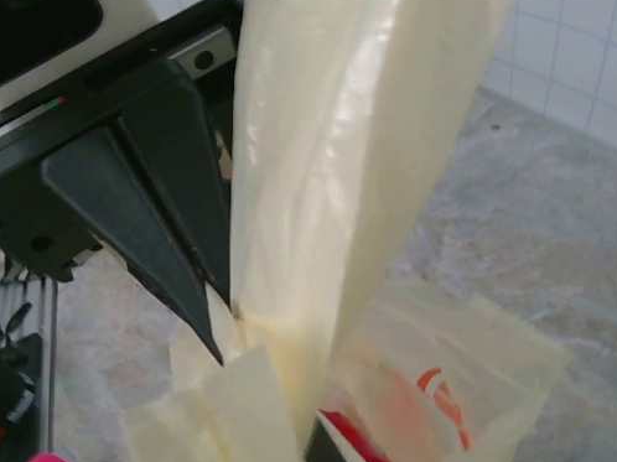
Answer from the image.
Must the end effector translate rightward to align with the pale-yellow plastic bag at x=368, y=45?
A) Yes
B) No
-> A
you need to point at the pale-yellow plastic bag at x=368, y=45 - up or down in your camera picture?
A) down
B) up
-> B
